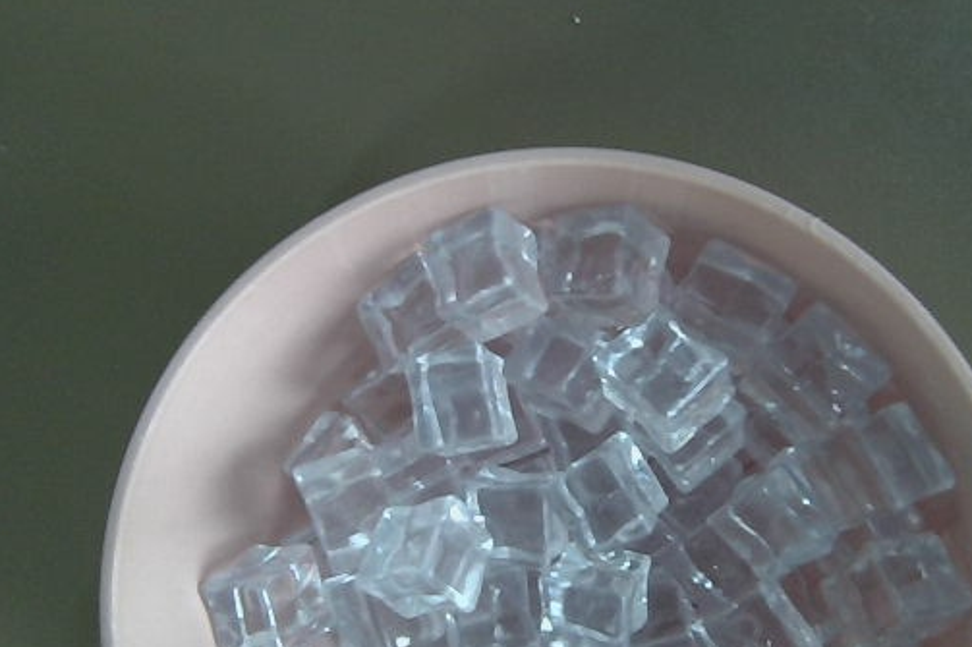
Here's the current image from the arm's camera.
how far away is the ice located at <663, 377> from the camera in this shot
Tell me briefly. The estimated depth of the ice located at <663, 377> from the camera is 20.7 cm.
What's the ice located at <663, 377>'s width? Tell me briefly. The ice located at <663, 377> measures 2.9 cm across.
